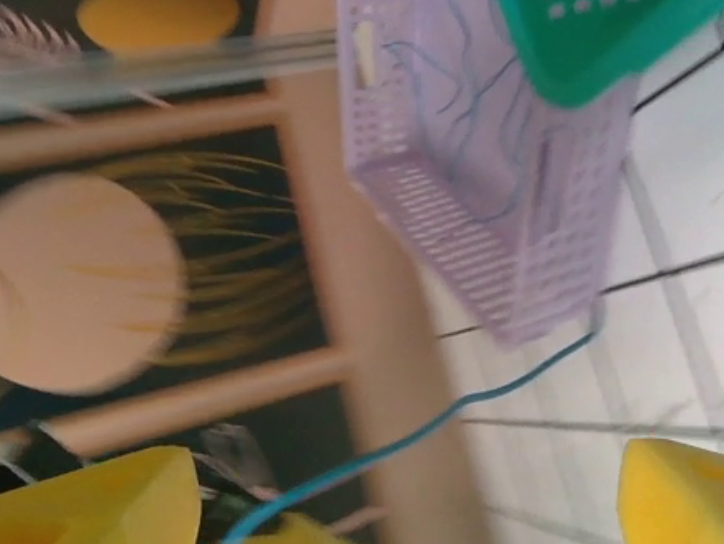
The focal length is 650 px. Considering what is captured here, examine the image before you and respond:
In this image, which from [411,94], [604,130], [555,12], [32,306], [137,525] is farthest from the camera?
[32,306]

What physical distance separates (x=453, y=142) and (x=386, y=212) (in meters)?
0.094

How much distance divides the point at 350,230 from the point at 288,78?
0.754 feet

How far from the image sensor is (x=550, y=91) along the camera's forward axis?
287 millimetres

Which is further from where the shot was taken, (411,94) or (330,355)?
(330,355)

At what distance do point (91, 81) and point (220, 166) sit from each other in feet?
0.616

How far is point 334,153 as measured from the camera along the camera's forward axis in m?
0.881

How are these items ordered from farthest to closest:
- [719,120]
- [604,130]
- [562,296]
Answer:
[562,296]
[604,130]
[719,120]

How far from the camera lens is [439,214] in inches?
23.57

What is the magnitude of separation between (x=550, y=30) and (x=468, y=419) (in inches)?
21.45

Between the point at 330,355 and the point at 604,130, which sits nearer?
the point at 604,130

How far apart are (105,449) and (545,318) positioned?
21.57 inches

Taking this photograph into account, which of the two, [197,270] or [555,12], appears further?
[197,270]

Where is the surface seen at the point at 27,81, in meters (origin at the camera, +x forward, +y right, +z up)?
(0.783, -0.403, 0.230)

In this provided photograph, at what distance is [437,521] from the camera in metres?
0.815

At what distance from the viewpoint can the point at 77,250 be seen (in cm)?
78.5

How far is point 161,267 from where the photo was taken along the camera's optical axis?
0.805 m

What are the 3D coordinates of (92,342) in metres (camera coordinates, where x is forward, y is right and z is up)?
(0.772, -0.313, -0.081)

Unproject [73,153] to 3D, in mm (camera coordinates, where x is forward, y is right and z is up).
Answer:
(802, -354, 146)

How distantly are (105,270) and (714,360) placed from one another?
66.3 centimetres

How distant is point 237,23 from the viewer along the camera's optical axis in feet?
2.644

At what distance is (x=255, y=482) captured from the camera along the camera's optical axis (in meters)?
0.784

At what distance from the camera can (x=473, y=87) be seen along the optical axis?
0.552m
